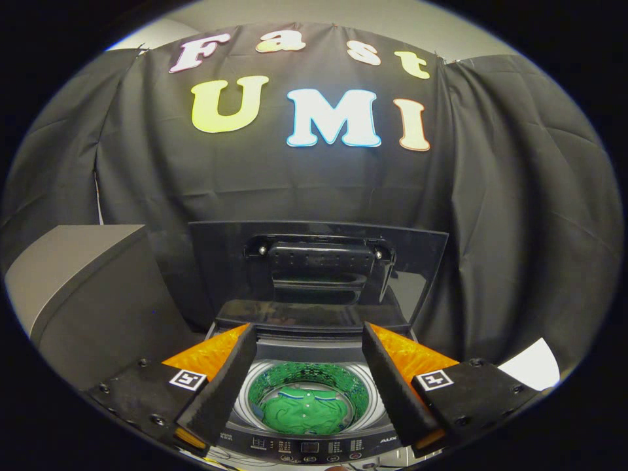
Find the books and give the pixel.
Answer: Books not visible
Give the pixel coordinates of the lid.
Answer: 315,275
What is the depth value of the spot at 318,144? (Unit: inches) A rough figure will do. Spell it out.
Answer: Twenty-nine inches
